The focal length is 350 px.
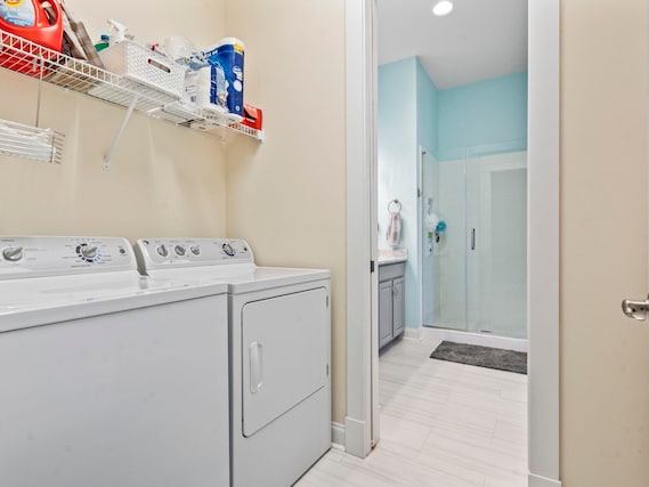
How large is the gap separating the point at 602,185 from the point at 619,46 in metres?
0.46

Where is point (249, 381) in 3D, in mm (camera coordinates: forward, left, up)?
(1182, 261, -476)

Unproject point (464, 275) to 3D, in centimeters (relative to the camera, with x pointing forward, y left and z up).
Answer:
(387, -154, -35)

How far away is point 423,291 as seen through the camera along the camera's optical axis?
3.62 metres

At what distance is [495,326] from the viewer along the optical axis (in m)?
3.58

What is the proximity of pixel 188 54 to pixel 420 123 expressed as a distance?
8.59 feet

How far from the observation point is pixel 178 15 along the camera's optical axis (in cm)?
177

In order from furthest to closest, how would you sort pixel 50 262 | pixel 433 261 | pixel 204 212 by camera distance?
pixel 433 261, pixel 204 212, pixel 50 262

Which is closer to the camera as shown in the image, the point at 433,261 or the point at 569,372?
the point at 569,372

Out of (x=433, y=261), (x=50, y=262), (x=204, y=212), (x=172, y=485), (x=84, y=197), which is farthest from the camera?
(x=433, y=261)

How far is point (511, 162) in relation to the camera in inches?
145

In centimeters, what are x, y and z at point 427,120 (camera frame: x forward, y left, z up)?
(383, -112, 135)

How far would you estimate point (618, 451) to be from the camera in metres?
1.18

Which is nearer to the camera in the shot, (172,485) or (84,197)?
(172,485)

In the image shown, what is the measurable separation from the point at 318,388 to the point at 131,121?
1500 millimetres

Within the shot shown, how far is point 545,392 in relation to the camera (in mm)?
1280

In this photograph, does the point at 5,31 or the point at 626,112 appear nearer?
the point at 5,31

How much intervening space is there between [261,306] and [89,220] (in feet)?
2.79

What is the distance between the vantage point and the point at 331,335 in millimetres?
1696

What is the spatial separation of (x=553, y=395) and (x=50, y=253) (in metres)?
1.84

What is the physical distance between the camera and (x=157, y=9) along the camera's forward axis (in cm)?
167

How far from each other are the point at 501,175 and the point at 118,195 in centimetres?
360

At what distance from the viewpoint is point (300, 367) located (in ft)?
4.66
